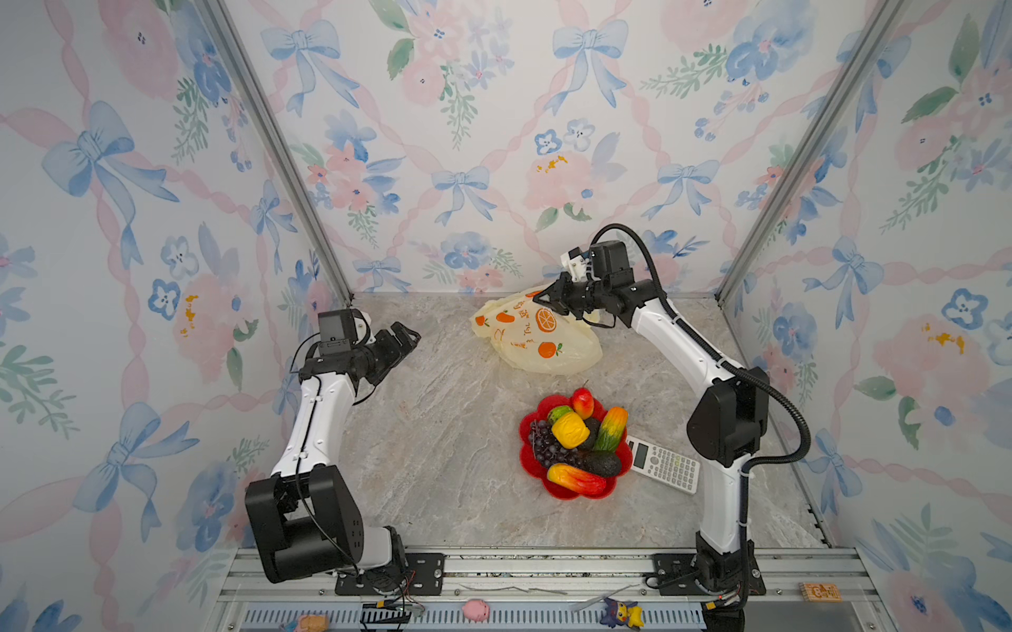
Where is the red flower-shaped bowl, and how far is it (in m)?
(528, 462), 0.866 m
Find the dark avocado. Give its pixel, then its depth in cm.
(605, 463), 82.9 cm
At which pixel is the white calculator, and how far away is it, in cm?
(680, 472), 87.6 cm
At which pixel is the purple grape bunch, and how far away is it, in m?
(546, 447), 0.883 m
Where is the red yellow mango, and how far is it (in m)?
(570, 477), 0.810 m
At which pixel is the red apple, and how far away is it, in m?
(583, 401), 0.917 m
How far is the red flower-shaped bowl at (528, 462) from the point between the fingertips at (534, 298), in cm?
36.4
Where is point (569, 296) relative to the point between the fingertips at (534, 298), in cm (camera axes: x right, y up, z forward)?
6.7, -0.4, -8.3
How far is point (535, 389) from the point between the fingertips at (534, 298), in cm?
27.2
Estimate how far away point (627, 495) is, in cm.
85.7
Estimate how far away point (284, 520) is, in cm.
46.6
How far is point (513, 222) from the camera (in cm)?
109.1
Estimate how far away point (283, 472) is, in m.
0.437
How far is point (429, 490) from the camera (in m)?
0.862
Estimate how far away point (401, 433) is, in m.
0.949
